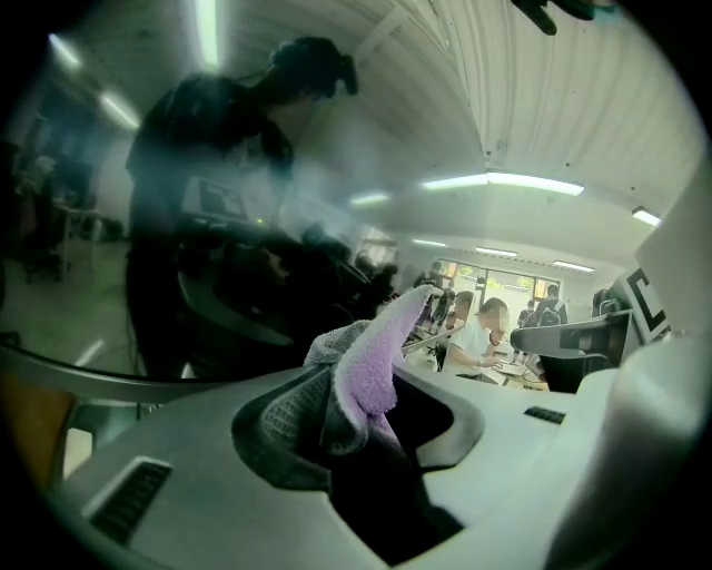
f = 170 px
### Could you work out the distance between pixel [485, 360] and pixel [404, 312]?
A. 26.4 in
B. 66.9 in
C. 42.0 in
B. 66.9 in

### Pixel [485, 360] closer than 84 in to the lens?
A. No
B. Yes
B. Yes

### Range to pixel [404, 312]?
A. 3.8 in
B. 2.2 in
A. 3.8 in

